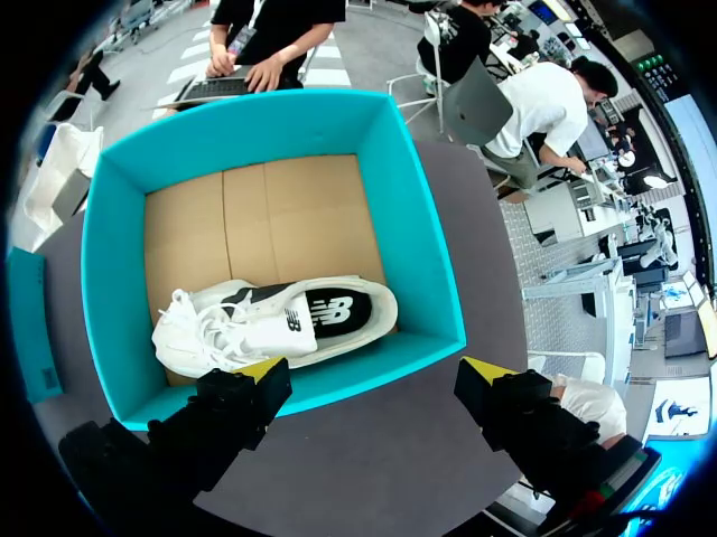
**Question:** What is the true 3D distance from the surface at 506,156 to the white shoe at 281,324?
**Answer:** roughly 114.2 centimeters

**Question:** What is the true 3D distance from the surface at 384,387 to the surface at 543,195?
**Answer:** roughly 200.1 centimeters

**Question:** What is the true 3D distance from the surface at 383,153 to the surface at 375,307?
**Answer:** roughly 18.9 centimeters

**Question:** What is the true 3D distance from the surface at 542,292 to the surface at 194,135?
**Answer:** roughly 171.8 centimeters

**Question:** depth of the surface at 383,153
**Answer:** 26.8 centimeters, roughly.

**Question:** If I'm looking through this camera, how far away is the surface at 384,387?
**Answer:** 32.1 centimeters or so.

